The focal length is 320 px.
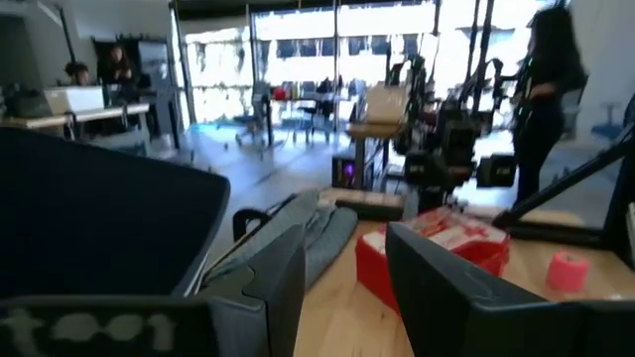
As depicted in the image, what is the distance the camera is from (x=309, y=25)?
4.70 metres

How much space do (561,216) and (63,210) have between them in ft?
3.27

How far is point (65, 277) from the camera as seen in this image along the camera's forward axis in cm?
40.1

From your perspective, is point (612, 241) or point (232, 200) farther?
point (232, 200)

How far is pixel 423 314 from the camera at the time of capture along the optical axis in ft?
0.26

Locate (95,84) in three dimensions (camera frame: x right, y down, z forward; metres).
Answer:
(-2.213, -0.958, 3.143)

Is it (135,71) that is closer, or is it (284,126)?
(135,71)

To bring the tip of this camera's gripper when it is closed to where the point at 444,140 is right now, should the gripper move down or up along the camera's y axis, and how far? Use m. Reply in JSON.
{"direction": "up", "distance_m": 0.097}

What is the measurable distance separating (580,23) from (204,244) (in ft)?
16.25

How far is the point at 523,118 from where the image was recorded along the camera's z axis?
1837 mm

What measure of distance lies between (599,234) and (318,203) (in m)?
0.62

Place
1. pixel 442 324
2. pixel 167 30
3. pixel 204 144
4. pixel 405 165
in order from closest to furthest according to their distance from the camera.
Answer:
pixel 442 324
pixel 405 165
pixel 167 30
pixel 204 144

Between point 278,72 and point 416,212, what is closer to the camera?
point 416,212

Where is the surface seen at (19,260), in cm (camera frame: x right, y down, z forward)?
(-34.4, 9.0, 36.4)

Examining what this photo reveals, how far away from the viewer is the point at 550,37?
5.618 feet

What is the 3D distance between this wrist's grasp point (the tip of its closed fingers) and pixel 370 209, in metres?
0.73

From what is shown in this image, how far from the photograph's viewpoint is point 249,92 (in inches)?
199.97

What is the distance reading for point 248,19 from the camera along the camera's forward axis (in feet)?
15.75

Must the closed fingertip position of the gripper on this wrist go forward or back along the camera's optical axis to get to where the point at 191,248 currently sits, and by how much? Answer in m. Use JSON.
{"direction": "forward", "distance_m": 0.284}

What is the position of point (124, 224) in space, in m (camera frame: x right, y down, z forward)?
(-0.240, 0.053, 0.393)

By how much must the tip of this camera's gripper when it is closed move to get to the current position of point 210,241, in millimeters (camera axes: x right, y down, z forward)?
(-106, 34, 173)

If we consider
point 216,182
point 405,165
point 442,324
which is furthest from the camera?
point 405,165

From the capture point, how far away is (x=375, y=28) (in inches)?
177.03

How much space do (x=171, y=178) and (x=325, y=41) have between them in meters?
4.79

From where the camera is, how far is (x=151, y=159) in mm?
376

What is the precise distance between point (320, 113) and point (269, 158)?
1.08 metres

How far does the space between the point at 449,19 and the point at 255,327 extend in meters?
5.03
